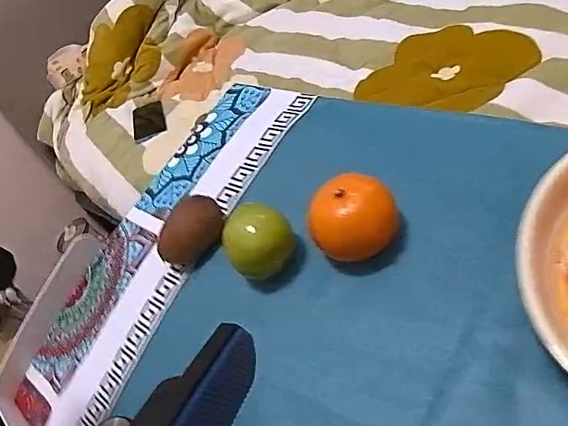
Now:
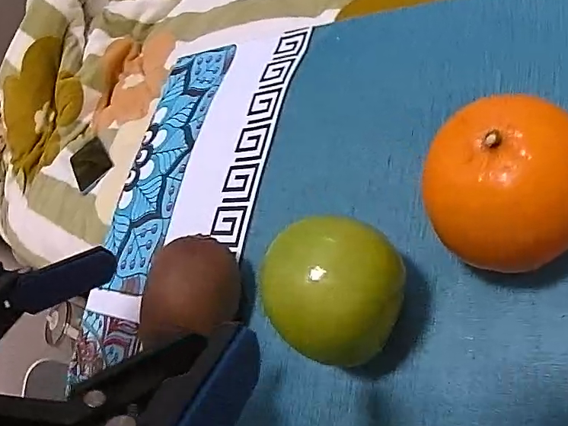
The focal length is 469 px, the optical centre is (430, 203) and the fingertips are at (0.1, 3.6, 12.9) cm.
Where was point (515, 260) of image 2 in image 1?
[338, 254]
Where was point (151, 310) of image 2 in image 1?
[168, 230]
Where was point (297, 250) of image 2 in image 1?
[245, 215]
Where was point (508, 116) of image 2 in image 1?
[355, 185]
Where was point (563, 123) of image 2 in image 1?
[383, 196]
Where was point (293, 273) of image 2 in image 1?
[239, 225]
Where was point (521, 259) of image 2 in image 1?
[341, 255]
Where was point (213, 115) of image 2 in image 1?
[241, 131]
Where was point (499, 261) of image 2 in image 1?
[329, 250]
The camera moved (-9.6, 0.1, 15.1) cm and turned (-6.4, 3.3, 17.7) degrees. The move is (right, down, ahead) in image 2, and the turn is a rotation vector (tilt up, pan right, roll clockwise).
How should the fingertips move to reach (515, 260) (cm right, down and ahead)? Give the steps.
Match in image 1: (338, 254)
Lens distortion: small
Without the rotation = (338, 254) rotated by (6.4, -3.3, -17.7) degrees = (323, 232)
Parallax in x = 323 − 515 = -192 px
Pixels from centre = 323 − 430 = -107 px
Depth = (focal length × move right − pixels from centre × move ahead) ÷ parallax = (469 × (-9.6) − (-107) × 15.1) ÷ (-192) = (-4502.4 − (-1615.7)) ÷ (-192) = -2886.7 ÷ (-192) = 15.0 cm
Right of the camera = (x − centre x) × depth ÷ focal length = (515 − 430) × 15.0 ÷ 469 = 2.7 cm
Down from the camera = (y − centre y) × depth ÷ focal length = (260 − 203) × 15.0 ÷ 469 = 1.8 cm
From the fingertips = (right, down, depth) − fingertips = (2.7, 1.8, 15.0) − (0.1, 3.6, 12.9) = (2.6, -1.8, 2.1) cm
Would closing now pinch that exact spot? no
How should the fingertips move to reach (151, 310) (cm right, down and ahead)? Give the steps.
Match in image 1: (168, 230)
Lens distortion: too large to triangulate
Depth by eye ≈ 17.3 cm
Right of the camera ≈ -12.1 cm
Down from the camera ≈ 4.6 cm
From the fingertips = (right, down, depth) − fingertips = (-12.1, 4.6, 17.3) − (0.1, 3.6, 12.9) = (-12.2, 1.0, 4.4) cm
Would closing now pinch that exact spot? no
